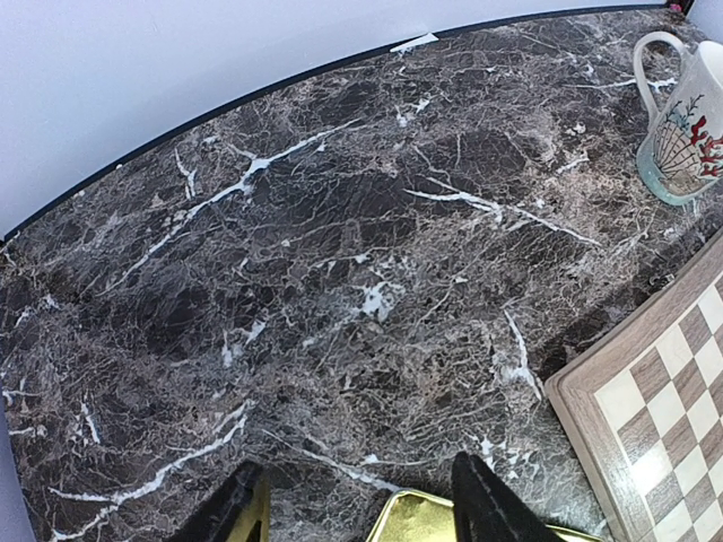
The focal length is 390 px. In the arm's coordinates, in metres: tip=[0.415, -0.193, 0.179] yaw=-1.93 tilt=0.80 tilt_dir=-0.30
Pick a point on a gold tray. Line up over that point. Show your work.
Gold tray: pixel (415, 516)
Where the gripper would land: (376, 443)
Offset right in the picture ≈ 0.024 m
Offset up in the picture ≈ -0.054 m
Picture right, in the arm's axes = (cos(yaw), sin(yaw)) = (cos(-1.93), sin(-1.93)) = (-0.352, -0.936)
Picture up, in the arm's axes = (-sin(yaw), cos(yaw)) = (0.936, -0.352)
Move = offset right × picture right + offset up × picture up = 0.024 × (-0.352, -0.936) + (-0.054) × (0.936, -0.352) = (-0.059, -0.003) m
Goal = tip + move = (0.415, -0.193) + (-0.059, -0.003) = (0.356, -0.196) m
Length of the move = √((-0.059)² + (-0.003)²) = 0.059 m
Lined up to begin with (within 0.02 m)? 0.059 ≥ 0.02, so no
